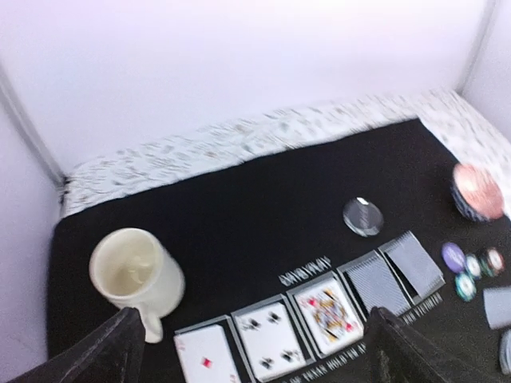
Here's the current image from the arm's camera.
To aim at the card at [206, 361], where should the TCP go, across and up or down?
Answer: left: 57 mm; down: 222 mm
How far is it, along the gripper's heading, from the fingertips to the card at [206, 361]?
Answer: 101 mm
